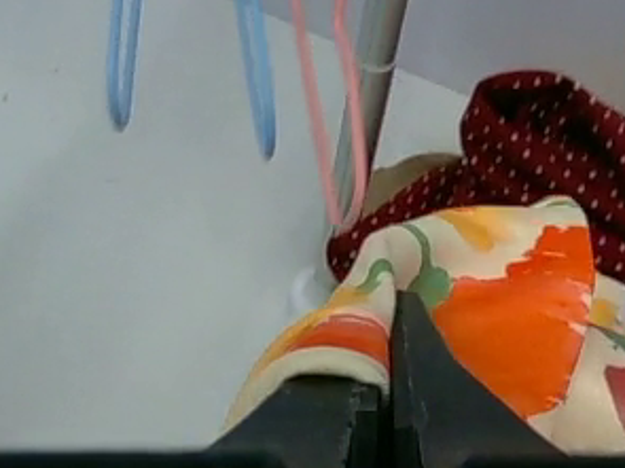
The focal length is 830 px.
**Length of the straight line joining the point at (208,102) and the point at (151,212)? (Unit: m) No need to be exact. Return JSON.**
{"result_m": 0.14}

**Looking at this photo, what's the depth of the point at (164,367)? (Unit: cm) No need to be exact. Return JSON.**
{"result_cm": 60}

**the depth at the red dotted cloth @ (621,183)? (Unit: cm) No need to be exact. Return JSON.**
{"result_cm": 48}

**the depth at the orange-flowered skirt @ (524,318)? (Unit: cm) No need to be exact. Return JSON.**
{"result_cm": 15}

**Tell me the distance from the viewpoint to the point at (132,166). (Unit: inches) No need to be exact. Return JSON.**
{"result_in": 28}

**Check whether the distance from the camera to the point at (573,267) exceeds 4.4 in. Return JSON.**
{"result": true}

